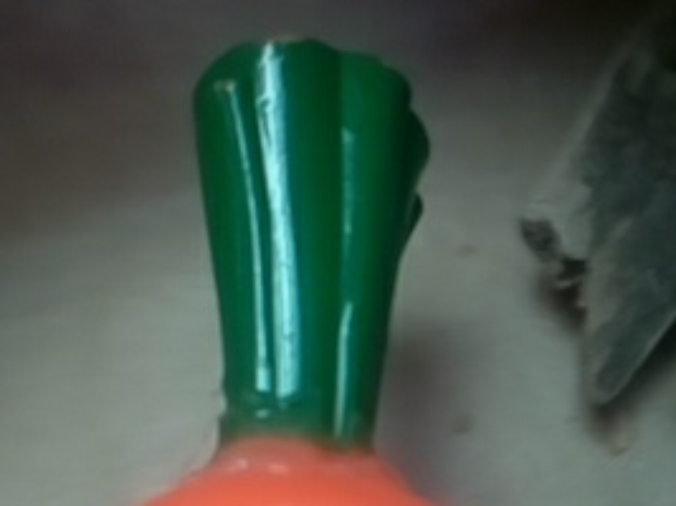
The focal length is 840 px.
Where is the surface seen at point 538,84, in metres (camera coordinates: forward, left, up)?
(0.108, -0.024, 0.020)

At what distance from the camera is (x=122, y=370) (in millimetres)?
100

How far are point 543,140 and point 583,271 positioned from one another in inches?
0.67

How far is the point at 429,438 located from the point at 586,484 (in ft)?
0.06

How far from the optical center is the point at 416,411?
98 mm

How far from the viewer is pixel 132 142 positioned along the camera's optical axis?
10.8 centimetres

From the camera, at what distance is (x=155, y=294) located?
103 millimetres

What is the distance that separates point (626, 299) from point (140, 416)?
0.192 ft

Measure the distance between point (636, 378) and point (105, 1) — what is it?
0.08 m

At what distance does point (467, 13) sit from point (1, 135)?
61 mm

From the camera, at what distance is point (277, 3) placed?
0.357ft

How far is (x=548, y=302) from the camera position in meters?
0.10

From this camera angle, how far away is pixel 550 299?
10.2 cm

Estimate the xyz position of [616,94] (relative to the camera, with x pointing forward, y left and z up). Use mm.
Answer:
(106, -33, 19)

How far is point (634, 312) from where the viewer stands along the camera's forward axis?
10.0 cm

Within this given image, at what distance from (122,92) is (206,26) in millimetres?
13

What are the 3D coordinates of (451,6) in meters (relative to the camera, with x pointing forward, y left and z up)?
(0.110, -0.014, 0.030)

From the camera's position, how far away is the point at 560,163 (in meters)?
0.11
